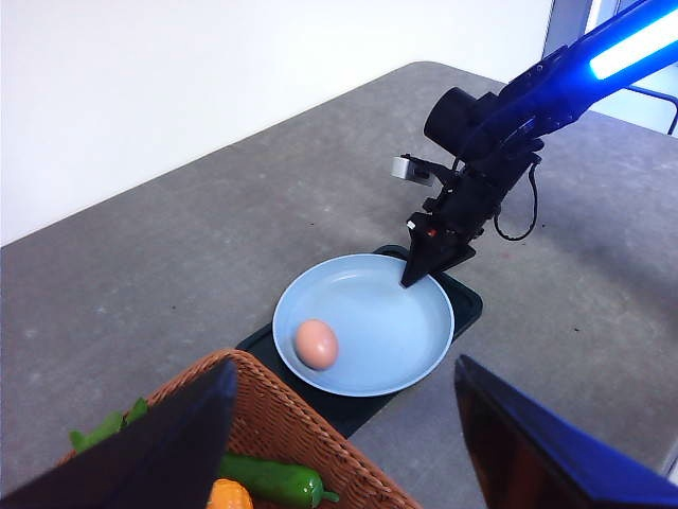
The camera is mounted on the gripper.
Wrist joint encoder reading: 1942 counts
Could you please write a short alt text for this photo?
A black robot arm reaches towards a tabletop holding dishware and a container of colourful food-like items.
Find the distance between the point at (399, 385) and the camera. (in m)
Roughly 0.491 m from the viewpoint.
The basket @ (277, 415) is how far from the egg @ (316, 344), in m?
That's roughly 0.088 m.
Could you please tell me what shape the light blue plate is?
It is round.
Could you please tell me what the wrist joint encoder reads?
It reads 1942 counts.
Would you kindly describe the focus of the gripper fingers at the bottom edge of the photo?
They are blurry and out of focus.
